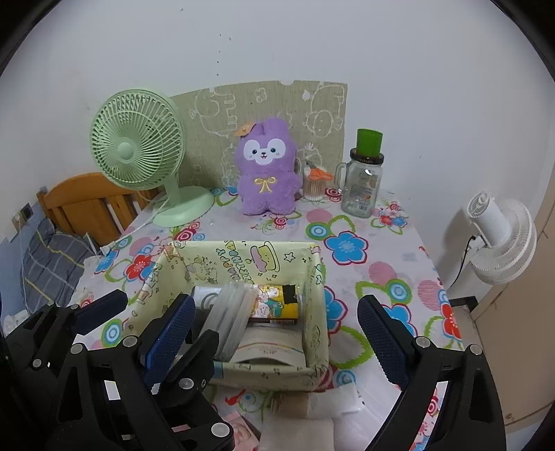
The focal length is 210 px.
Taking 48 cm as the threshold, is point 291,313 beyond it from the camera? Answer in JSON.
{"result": false}

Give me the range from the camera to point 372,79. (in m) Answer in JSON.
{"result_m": 0.359}

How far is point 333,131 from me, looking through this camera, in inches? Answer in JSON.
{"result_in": 18.2}

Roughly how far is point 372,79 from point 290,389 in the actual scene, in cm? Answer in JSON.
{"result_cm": 59.3}

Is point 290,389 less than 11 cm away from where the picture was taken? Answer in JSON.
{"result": false}

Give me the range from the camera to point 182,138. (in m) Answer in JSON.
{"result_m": 0.329}

